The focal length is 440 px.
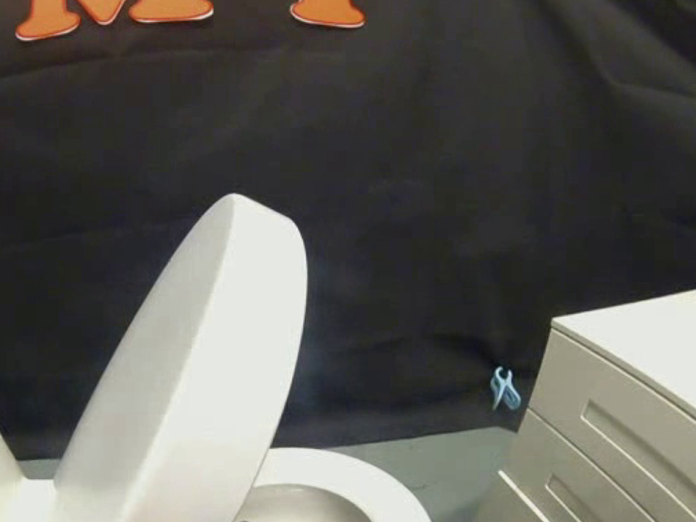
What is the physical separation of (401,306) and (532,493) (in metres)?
0.814

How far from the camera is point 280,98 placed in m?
0.963

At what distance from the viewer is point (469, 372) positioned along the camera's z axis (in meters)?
1.510

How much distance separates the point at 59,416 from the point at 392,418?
1.101m

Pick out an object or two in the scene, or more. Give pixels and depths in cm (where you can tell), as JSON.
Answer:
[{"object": "toilet lid", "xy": [195, 393]}, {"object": "grey floor", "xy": [436, 462], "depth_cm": 125.2}, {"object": "white drawer cabinet", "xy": [640, 462]}]

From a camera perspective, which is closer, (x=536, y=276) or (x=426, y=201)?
(x=426, y=201)

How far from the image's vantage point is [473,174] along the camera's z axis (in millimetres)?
1226

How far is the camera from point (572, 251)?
1448 millimetres

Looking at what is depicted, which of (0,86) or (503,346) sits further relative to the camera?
(503,346)

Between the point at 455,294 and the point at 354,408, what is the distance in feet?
1.747

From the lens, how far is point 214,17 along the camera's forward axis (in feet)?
2.745

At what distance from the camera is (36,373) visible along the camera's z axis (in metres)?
0.949

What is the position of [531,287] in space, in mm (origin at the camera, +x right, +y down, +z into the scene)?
(646, 70, 1453)

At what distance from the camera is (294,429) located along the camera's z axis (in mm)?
1324

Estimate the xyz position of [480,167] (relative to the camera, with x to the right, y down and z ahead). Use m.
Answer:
(0.395, -0.320, 1.225)

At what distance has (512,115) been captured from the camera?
1.205 m

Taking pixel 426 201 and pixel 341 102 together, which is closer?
pixel 341 102

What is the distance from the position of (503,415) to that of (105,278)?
1628 millimetres
